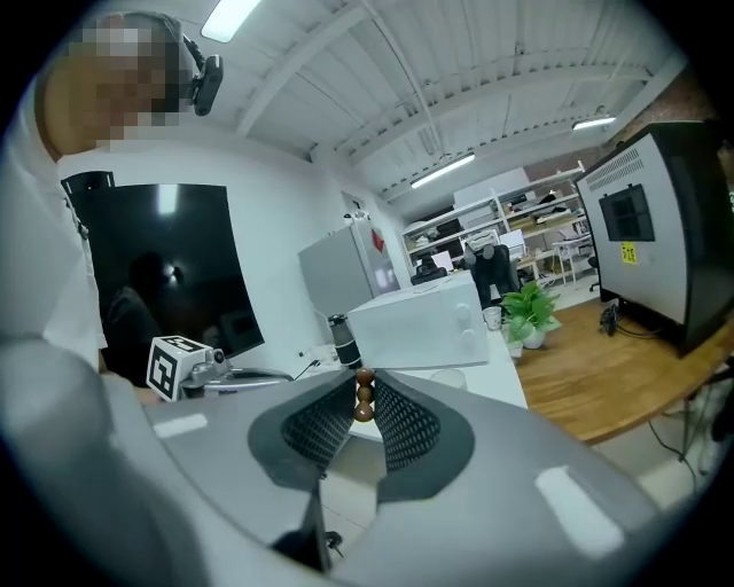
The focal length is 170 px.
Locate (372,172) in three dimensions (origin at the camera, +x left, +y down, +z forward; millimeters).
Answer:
(-86, -2060, 2715)

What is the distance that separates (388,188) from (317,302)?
10.631ft

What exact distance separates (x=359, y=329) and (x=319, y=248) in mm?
763

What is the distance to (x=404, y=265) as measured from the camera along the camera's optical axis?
3.305 metres

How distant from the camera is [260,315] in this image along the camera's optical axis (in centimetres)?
98.0

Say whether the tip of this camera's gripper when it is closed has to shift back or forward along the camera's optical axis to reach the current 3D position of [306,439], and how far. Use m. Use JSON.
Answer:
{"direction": "back", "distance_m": 0.045}

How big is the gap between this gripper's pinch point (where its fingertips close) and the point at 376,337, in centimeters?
52.2

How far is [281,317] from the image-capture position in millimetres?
1093

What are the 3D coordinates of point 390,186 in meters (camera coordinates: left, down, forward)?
(-0.495, -2.203, 3.366)

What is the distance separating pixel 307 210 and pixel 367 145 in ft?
4.791

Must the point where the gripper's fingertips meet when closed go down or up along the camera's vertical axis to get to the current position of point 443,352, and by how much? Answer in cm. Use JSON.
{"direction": "down", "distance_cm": 14.2}

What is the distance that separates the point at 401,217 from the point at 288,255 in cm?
360.5

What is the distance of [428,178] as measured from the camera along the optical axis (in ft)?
8.385

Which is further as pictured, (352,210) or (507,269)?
(352,210)

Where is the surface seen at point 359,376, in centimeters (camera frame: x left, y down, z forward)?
(0.5, 5.5, 10.3)

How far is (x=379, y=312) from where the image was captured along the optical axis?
58.7 centimetres

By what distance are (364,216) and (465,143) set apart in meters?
2.464

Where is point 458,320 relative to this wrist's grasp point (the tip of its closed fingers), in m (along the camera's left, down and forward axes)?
(-0.265, 0.035, 0.349)

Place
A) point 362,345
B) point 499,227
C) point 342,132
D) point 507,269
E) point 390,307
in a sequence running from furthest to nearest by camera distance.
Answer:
point 499,227 > point 342,132 > point 507,269 > point 362,345 > point 390,307

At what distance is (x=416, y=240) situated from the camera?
11.551 ft

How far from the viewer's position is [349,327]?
2.285 feet

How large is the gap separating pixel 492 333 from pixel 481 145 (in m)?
3.744

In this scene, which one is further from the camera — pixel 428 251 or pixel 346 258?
pixel 428 251

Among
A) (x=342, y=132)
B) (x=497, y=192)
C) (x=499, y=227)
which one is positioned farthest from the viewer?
(x=497, y=192)

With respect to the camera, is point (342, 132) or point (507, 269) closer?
point (507, 269)

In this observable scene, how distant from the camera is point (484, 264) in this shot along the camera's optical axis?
5.034 feet

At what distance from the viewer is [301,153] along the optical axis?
67.46 inches
